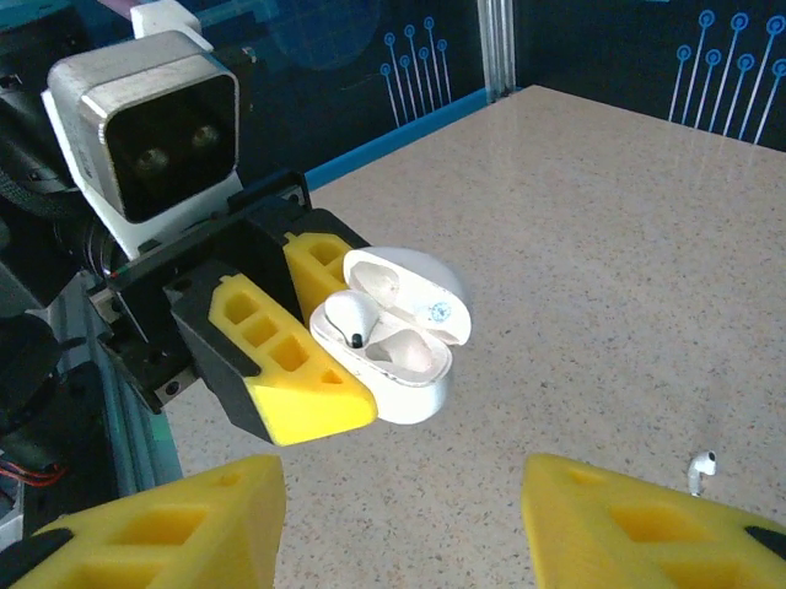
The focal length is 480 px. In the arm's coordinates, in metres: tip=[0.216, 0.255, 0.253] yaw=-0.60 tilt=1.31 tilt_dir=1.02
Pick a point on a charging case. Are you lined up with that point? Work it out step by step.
Charging case: pixel (413, 379)
Going straight down, the gripper lands: below the image
Error right in the image ~ 0.000 m
Error up in the image ~ 0.039 m
Image right, in the arm's axes = (cos(yaw), sin(yaw)) = (cos(-0.60), sin(-0.60)) = (0.825, -0.565)
Image up, in the arm's axes = (-sin(yaw), cos(yaw)) = (0.565, 0.825)
Move = error right * image right + error up * image up = 0.000 * (0.825, -0.565) + 0.039 * (0.565, 0.825) = (0.022, 0.032) m
Target = tip + move = (0.216, 0.255) + (0.022, 0.032) = (0.238, 0.287) m
Length of the move = sqrt(0.022**2 + 0.032**2) = 0.039 m
Lined up (within 0.02 m)? 0.039 >= 0.02, so no
